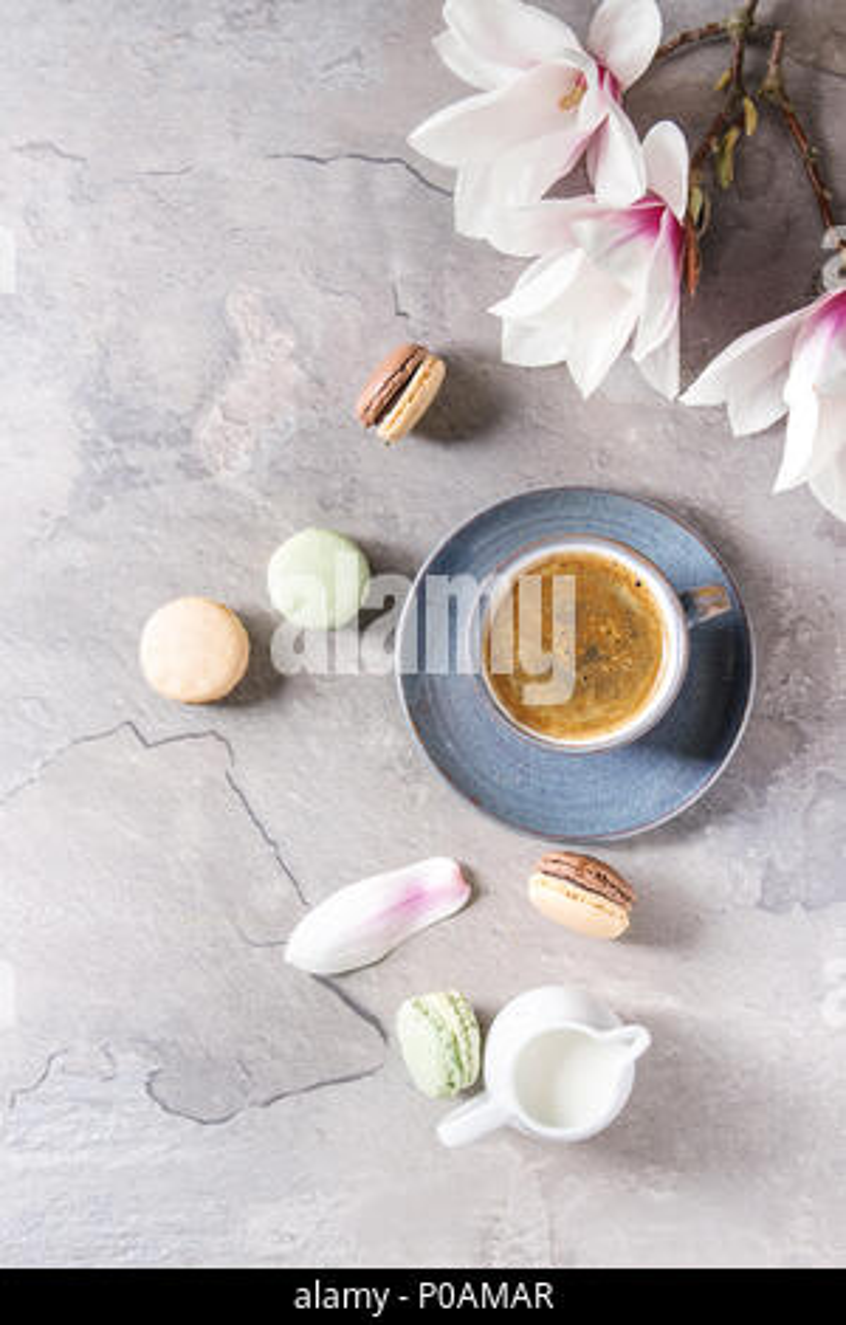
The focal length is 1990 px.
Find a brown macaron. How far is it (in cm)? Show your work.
Position in the image: (582, 895)
Opposite edges: (534, 872), (627, 917)
Size in pixels = √((627 - 534)² + (917 - 872)²) = 103 px
True size ≈ 4.3 cm
Depth = focal length · true size / size in pixels = 1990 · 4.3 / 103 = 83.1 cm
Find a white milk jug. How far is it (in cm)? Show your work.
Position in the image: (551, 1069)
Opposite edges: (441, 1137), (641, 1027)
Size in pixels = √((641 - 441)² + (1137 - 1027)²) = 228 px
True size ≈ 9.3 cm
Depth = focal length · true size / size in pixels = 1990 · 9.3 / 228 = 81.2 cm
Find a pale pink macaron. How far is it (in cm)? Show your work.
Position in the image: (195, 649)
Opposite edges: (142, 649), (249, 652)
Size in pixels = √((249 - 142)² + (652 - 649)²) = 107 px
True size ≈ 4.5 cm
Depth = focal length · true size / size in pixels = 1990 · 4.5 / 107 = 83.7 cm
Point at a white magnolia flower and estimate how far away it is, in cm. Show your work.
Position in the image: (602, 277)
Opposite edges: (556, 362), (681, 131)
Size in pixels = √((681 - 556)² + (362 - 131)²) = 263 px
True size ≈ 10.4 cm
Depth = focal length · true size / size in pixels = 1990 · 10.4 / 263 = 78.7 cm
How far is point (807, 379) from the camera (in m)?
0.765
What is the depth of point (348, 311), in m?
0.857
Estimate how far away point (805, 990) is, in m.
0.859
